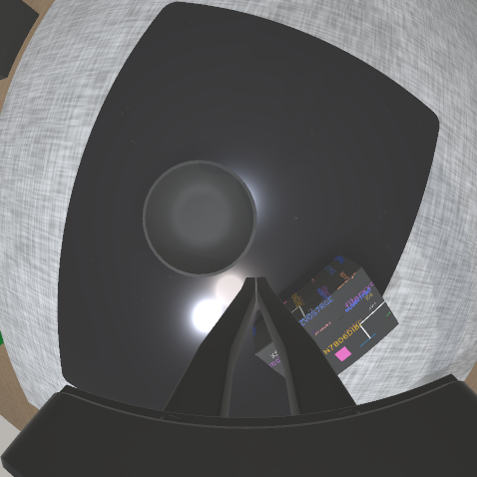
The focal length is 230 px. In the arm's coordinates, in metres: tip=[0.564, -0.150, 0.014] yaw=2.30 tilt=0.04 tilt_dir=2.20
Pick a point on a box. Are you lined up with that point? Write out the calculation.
Box: pixel (334, 315)
Spot straight below the gripper: (251, 251)
Gap right in the picture ≈ 0.073 m
Gap up in the picture ≈ -0.052 m
Picture right, in the arm's axes = (cos(yaw), sin(yaw)) = (cos(2.30), sin(2.30)) = (-0.666, 0.746)
Picture up, in the arm's axes = (-sin(yaw), cos(yaw)) = (-0.746, -0.666)
Move = gap right * picture right + gap up * picture up = 0.073 * (-0.666, 0.746) + (-0.052) * (-0.746, -0.666) = (-0.010, 0.089) m
New position = tip + move = (0.564, -0.150) + (-0.010, 0.089) = (0.554, -0.061) m
Length of the move = sqrt((-0.010)^2 + 0.089^2) = 0.090 m
Lined up (within 0.02 m)? 0.090 >= 0.02, so no
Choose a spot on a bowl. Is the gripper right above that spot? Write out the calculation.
Bowl: pixel (200, 219)
Spot straight below the gripper: (251, 251)
Gap right in the picture ≈ -0.049 m
Gap up in the picture ≈ 0.034 m
Picture right, in the arm's axes = (cos(yaw), sin(yaw)) = (cos(2.30), sin(2.30)) = (-0.666, 0.746)
Picture up, in the arm's axes = (-sin(yaw), cos(yaw)) = (-0.746, -0.666)
Move = gap right * picture right + gap up * picture up = -0.049 * (-0.666, 0.746) + 0.034 * (-0.746, -0.666) = (0.007, -0.059) m
New position = tip + move = (0.564, -0.150) + (0.007, -0.059) = (0.571, -0.209) m
Length of the move = sqrt(0.007^2 + (-0.059)^2) = 0.059 m
Lined up (within 0.02 m)? 0.059 >= 0.02, so no
